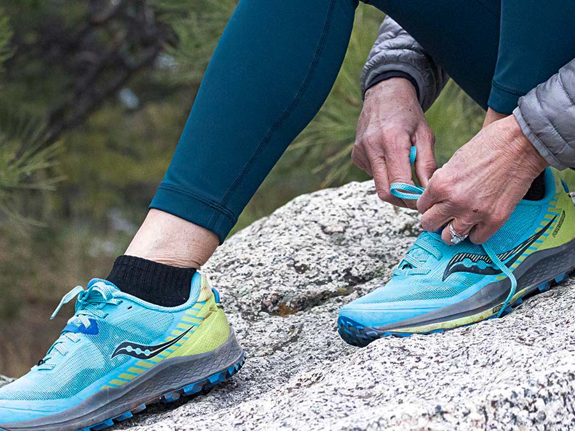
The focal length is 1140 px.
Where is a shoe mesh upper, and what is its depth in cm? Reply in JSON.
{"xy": [457, 279], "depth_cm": 108.8}
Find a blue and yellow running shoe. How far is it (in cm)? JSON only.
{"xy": [474, 272], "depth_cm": 109.6}
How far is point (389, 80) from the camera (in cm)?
122.8
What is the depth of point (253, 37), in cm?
109.9
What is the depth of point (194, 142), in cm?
109.4
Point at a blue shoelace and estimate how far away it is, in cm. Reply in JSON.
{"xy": [436, 240], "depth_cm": 111.6}
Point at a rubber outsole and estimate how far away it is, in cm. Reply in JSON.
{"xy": [373, 334], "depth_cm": 106.3}
